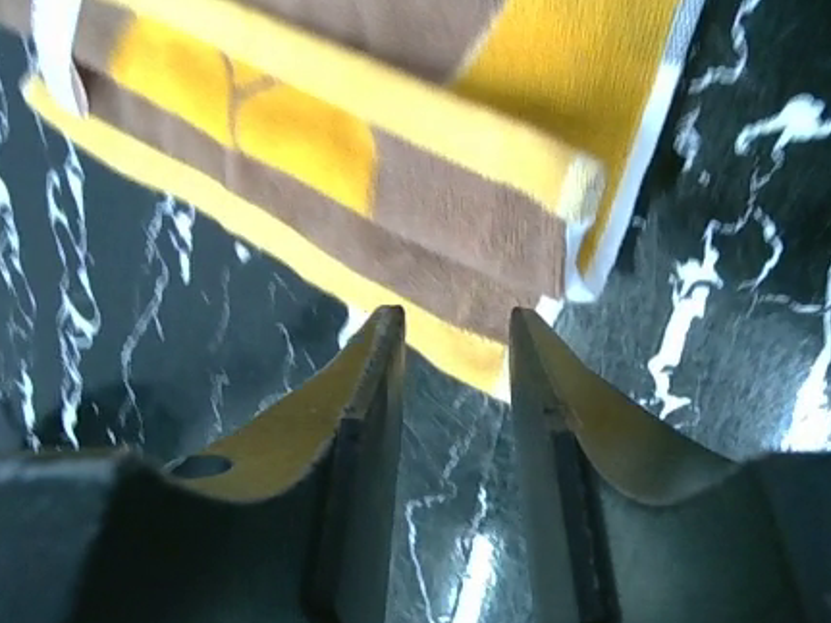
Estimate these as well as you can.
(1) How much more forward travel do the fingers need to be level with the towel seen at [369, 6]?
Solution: Approximately 10.8 centimeters.
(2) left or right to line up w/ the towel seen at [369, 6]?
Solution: Easy: left.
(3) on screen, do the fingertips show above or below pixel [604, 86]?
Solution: In the image, the fingertips are below pixel [604, 86].
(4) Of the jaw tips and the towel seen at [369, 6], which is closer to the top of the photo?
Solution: The towel seen at [369, 6] is closer to the top edge than the jaw tips.
